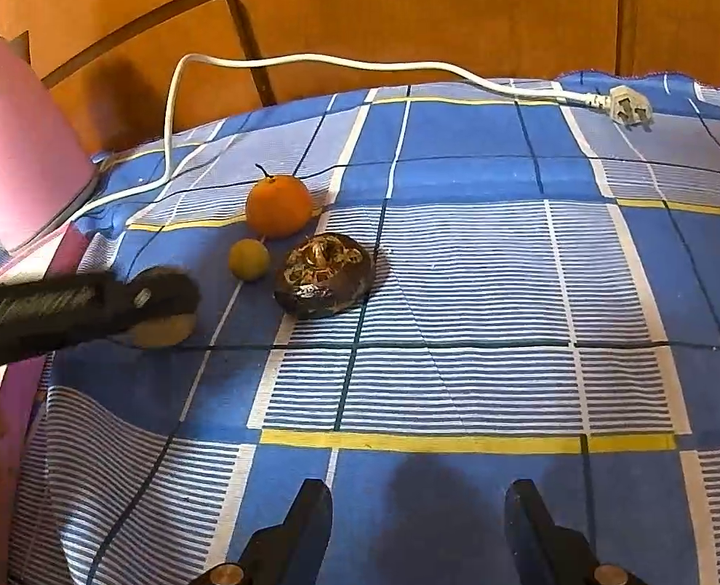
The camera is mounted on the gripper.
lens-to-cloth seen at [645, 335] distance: 16.3 centimeters.
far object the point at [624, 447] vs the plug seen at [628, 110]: The plug seen at [628, 110].
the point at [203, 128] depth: 46.3 centimeters.
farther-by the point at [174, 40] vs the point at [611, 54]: 6.7 centimeters.
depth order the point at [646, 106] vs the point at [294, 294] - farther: The point at [646, 106].
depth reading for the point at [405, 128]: 33.2 centimeters.
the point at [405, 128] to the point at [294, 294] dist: 19.2 centimeters.
